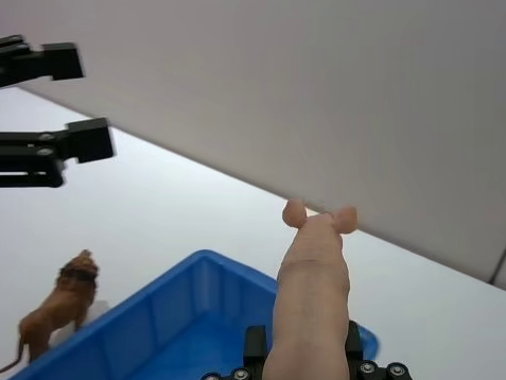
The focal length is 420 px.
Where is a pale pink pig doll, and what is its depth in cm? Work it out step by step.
Pixel: (312, 286)
Edge pixels: (274, 310), (348, 314)
Apparent size = √((348 - 274)² + (314 - 310)²) = 74 px
Physical size ≈ 2.8 cm
Depth = focal length × physical size / apparent size = 420 × 2.8 / 74 = 15.9 cm
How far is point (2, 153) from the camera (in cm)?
17.4
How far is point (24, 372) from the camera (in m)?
0.261
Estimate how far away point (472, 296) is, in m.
0.468
